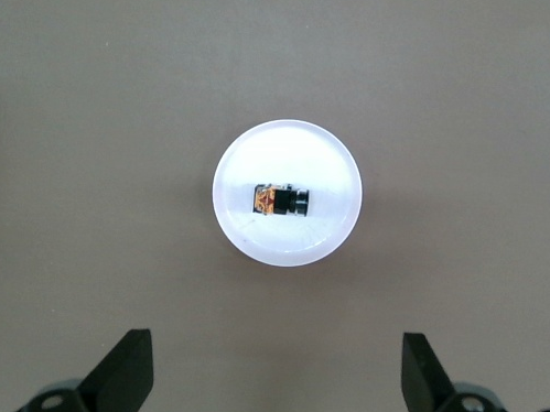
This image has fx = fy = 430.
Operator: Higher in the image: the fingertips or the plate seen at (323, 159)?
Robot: In the image, the plate seen at (323, 159) appears higher than the fingertips.
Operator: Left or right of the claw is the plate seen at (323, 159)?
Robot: For the plate seen at (323, 159), it's right.
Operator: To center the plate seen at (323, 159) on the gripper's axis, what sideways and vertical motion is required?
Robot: You'd move 3.2 cm to the right and 5.2 cm up.
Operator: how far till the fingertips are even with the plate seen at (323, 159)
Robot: 38.2 cm.
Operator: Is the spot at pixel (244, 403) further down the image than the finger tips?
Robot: Yes.
